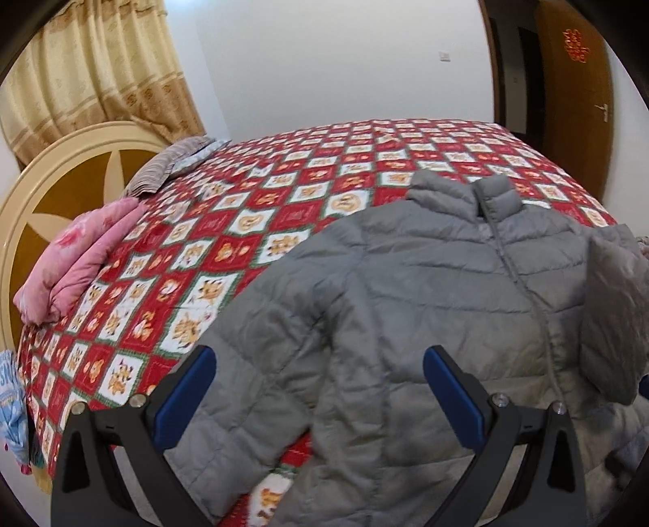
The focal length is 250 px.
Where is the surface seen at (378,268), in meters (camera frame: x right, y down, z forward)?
(0.060, -0.007, 0.237)

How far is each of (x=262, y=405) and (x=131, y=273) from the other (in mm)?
463

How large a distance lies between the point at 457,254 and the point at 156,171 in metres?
1.254

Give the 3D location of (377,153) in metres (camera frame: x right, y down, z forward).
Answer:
(0.167, -0.339, 0.614)

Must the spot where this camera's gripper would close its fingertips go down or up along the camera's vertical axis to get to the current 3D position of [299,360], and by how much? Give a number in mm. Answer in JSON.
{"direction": "down", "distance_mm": 35}

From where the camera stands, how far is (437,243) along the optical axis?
0.270 m

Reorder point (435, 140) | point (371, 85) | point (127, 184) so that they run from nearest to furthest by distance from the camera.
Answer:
1. point (435, 140)
2. point (127, 184)
3. point (371, 85)

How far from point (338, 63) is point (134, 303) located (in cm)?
211.4

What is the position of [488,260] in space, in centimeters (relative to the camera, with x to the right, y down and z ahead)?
(20.0, -1.9, 23.8)

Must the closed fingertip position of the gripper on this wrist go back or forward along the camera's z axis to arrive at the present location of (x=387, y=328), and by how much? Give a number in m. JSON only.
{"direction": "forward", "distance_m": 0.044}

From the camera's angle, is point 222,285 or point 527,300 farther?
point 222,285

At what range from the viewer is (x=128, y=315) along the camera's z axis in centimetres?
33.0

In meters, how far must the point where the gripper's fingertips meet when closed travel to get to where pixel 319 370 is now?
0.072

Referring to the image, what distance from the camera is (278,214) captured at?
47.0 centimetres

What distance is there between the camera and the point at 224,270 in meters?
0.371

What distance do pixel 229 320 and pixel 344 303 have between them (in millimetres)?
131

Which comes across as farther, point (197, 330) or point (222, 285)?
point (222, 285)

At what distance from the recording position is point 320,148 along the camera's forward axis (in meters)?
0.739

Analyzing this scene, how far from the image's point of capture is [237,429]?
0.170m

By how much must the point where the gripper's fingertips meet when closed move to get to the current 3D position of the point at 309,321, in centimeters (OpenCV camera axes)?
(-0.6, 0.3, 7.6)

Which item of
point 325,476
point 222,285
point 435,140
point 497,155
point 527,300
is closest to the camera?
point 325,476

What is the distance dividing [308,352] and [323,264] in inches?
3.83

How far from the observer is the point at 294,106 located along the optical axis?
1759 mm

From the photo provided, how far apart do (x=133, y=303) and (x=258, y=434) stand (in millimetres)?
347

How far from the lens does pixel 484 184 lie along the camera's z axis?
11.45 inches

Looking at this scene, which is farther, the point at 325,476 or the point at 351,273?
the point at 351,273

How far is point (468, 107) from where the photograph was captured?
1445 mm
